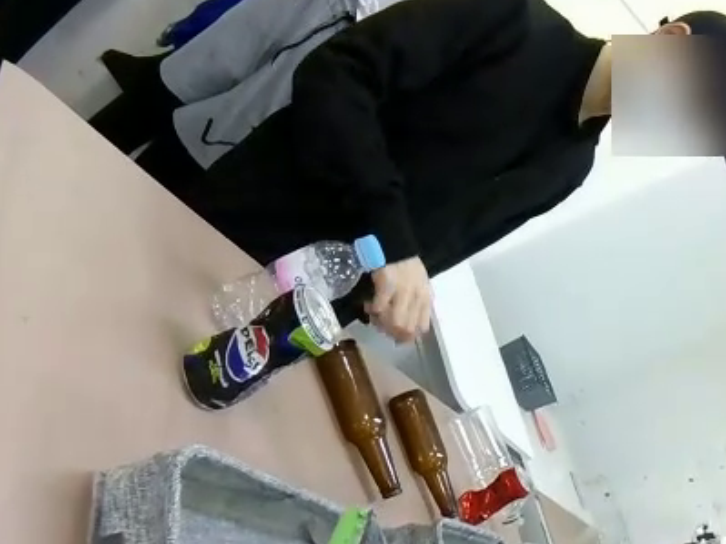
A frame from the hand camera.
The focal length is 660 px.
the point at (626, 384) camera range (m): 3.53
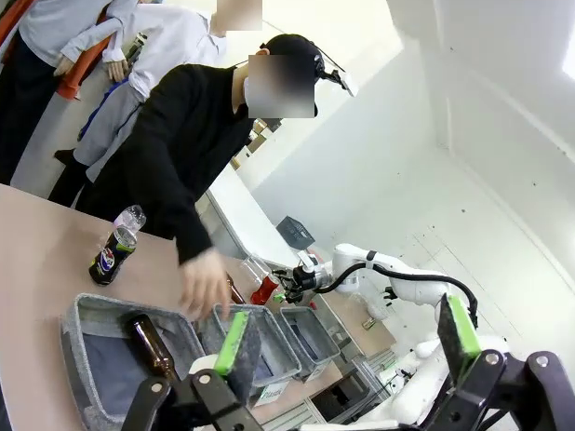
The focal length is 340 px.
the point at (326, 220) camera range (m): 3.64
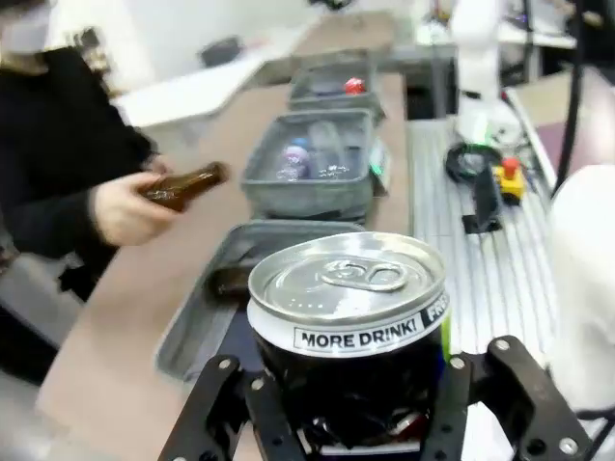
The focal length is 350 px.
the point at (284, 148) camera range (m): 0.78
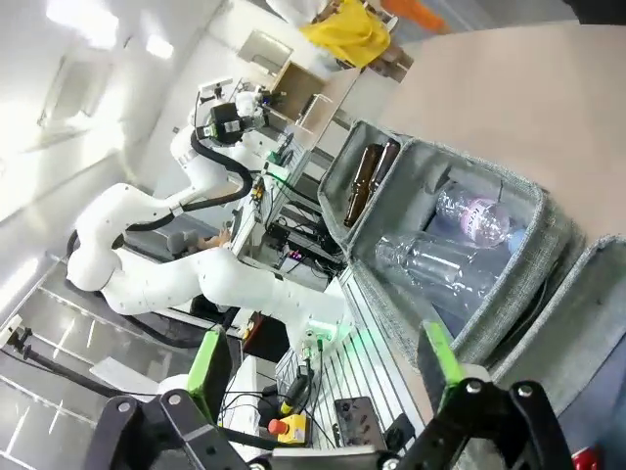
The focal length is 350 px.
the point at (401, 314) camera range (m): 0.44
